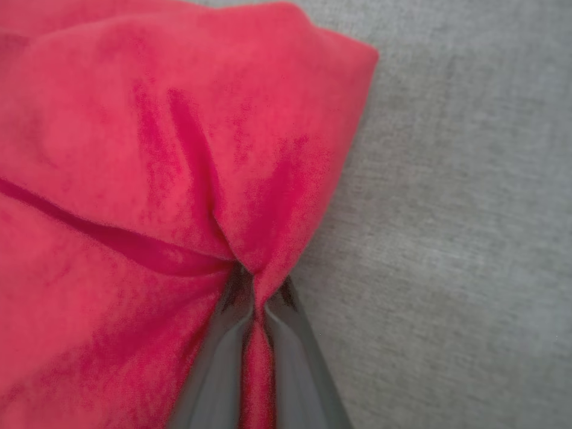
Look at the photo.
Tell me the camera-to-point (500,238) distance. 92 mm
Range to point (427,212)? 96 mm
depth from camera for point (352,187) 98 mm
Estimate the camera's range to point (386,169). 98 mm
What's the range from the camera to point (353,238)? 97 mm
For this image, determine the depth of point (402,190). 97 mm
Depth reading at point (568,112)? 90 mm
